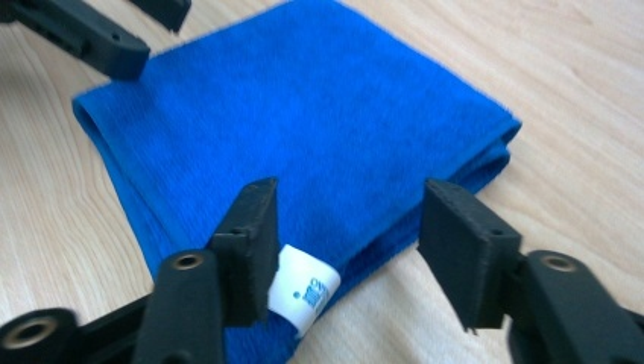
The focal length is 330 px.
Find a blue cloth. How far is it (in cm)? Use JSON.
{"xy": [296, 97], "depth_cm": 15.1}
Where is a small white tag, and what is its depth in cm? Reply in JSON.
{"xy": [304, 285], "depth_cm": 9.1}
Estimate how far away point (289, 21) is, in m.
0.18
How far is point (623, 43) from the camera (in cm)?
20.4
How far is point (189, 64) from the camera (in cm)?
16.4
